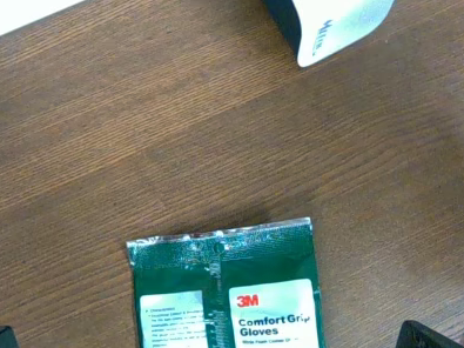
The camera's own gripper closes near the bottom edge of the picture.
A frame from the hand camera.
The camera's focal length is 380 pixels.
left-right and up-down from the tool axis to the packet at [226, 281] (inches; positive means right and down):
0.5, 3.9
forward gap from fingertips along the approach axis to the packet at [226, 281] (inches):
6.3
